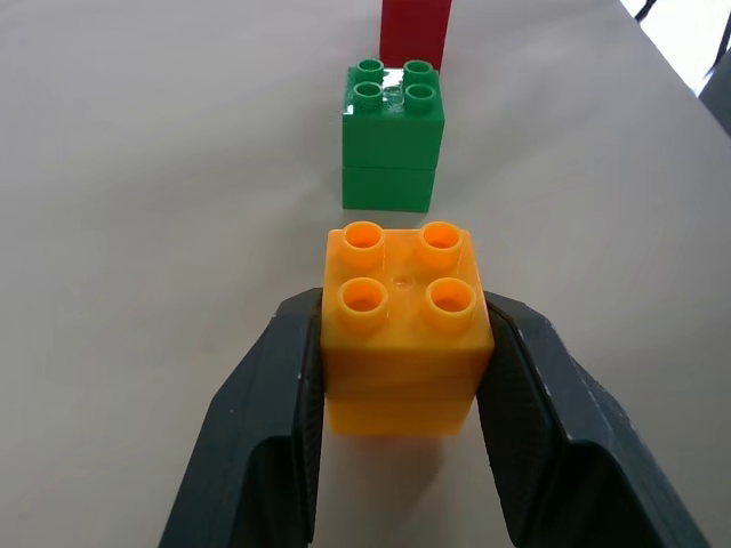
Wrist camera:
The width of the green brick seen at (392, 105) is 1.2 inches.
Measured from the camera, the green brick seen at (392, 105) is 5.6 inches away.
